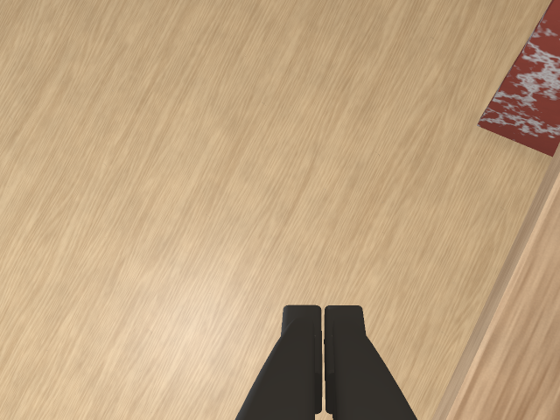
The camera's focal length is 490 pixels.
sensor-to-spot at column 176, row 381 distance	100 centimeters
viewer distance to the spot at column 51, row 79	114 centimeters
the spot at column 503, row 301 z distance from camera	20 centimeters
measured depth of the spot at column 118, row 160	108 centimeters
